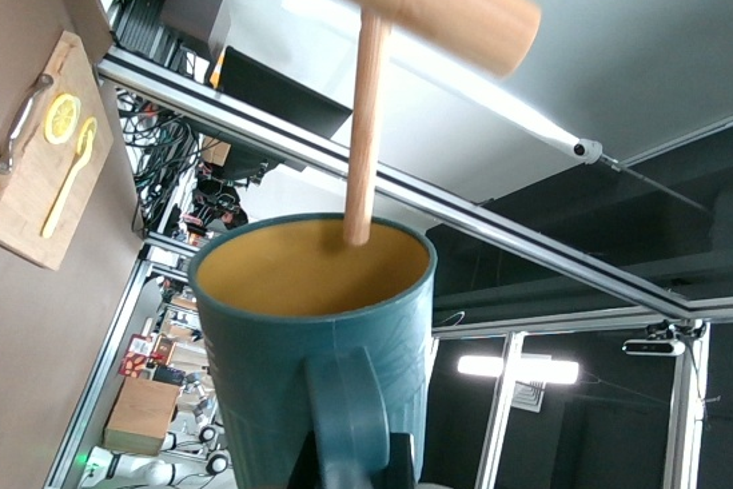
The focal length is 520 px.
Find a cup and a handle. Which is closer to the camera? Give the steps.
Cup: pixel (315, 323), depth ~ 13.5 cm
Handle: pixel (373, 56), depth ~ 15.5 cm
Depths: 13.5 < 15.5
Closer to the camera: cup
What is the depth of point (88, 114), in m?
0.70
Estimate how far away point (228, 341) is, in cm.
14.6
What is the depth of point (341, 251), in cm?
20.7
